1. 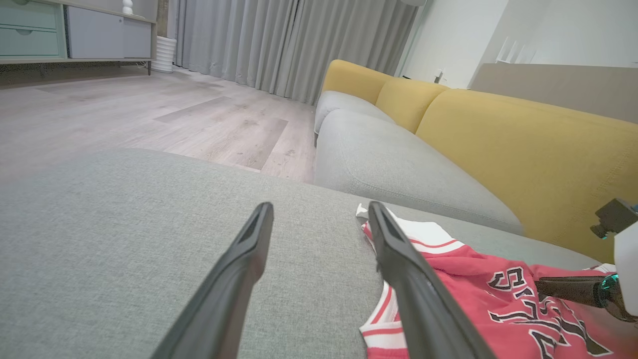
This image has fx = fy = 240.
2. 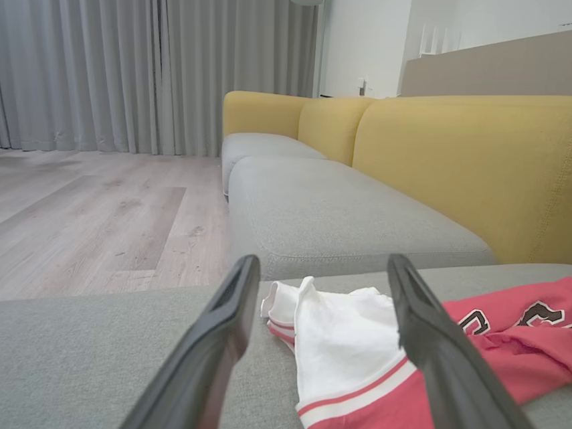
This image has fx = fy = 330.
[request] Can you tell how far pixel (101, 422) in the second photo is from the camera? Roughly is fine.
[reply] Approximately 22 centimetres
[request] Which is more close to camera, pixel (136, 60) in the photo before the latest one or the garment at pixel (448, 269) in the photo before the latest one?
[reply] The garment at pixel (448, 269) in the photo before the latest one
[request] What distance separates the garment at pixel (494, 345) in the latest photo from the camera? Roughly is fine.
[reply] Approximately 25 centimetres
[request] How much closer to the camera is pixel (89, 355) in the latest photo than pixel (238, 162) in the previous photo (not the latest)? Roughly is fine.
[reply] 96 centimetres
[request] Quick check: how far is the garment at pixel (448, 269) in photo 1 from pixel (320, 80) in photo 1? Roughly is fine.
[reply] Approximately 346 centimetres
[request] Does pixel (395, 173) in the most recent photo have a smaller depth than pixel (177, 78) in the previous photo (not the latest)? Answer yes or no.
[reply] Yes
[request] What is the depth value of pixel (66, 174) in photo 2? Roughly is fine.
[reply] Approximately 240 centimetres
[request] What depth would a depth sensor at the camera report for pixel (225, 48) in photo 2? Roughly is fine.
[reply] Approximately 328 centimetres
